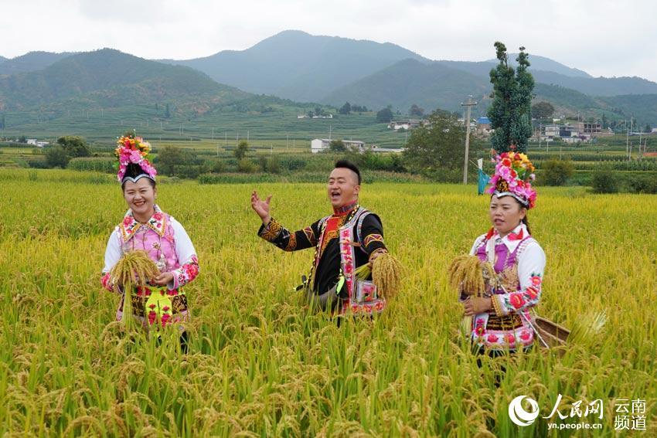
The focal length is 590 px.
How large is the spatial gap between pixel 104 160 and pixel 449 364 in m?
50.9

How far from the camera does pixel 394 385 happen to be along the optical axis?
9.88ft

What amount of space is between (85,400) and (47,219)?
33.0 feet

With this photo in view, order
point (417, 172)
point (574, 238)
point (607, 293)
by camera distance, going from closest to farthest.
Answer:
point (607, 293) < point (574, 238) < point (417, 172)

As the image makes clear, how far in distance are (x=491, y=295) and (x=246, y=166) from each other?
159ft

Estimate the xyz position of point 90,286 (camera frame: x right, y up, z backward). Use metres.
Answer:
(-2.37, -0.67, -5.90)

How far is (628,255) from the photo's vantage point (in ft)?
30.6

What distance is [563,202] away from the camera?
65.3 feet

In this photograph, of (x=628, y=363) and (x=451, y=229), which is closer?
(x=628, y=363)

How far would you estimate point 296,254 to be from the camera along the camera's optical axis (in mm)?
8680

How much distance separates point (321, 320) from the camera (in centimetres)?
439

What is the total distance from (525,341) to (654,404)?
94 centimetres

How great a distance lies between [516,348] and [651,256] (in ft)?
22.9

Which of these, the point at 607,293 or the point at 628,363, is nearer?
the point at 628,363

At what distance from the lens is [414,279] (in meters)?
6.61

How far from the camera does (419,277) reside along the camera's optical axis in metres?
6.70

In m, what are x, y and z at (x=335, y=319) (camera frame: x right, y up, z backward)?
(0.05, -0.70, -4.11)

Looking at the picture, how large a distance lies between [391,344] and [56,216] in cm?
1099

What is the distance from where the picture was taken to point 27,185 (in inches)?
904

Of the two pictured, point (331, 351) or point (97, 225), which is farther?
point (97, 225)

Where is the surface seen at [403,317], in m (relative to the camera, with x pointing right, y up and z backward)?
(0.60, -0.79, -4.73)

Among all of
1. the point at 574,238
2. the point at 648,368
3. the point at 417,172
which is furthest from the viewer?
the point at 417,172

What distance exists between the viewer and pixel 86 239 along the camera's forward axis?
9602 millimetres
